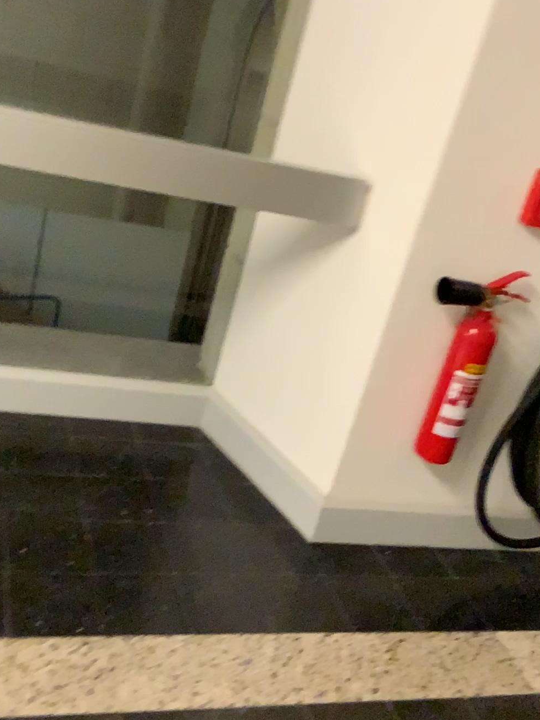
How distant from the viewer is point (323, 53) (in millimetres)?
2306

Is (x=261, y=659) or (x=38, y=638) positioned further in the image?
(x=261, y=659)

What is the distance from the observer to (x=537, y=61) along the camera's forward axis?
1978mm

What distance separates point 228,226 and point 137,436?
69 centimetres

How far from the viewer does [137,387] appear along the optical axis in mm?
2726

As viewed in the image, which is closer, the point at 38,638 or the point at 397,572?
the point at 38,638

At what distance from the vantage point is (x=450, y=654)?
6.98ft

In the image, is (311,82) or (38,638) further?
(311,82)

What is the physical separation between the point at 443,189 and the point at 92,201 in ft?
3.27

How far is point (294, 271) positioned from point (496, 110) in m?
0.71

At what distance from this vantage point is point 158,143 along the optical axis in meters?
2.00

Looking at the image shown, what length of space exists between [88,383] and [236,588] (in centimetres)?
87

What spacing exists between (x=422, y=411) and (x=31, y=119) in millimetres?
1222

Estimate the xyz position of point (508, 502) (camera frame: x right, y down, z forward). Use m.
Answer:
(0.70, 0.42, 2.60)

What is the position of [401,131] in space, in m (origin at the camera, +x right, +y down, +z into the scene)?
(0.32, -0.55, 2.11)

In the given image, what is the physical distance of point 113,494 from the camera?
2.36 m

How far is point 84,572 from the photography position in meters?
2.04

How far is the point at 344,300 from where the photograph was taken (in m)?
2.30

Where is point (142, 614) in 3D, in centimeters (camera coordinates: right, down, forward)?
(-29, 57, 197)

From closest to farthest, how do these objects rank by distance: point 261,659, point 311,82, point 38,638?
point 38,638 → point 261,659 → point 311,82

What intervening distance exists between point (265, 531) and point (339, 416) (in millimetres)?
386

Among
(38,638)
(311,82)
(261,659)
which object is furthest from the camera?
(311,82)

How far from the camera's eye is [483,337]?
2.19 m
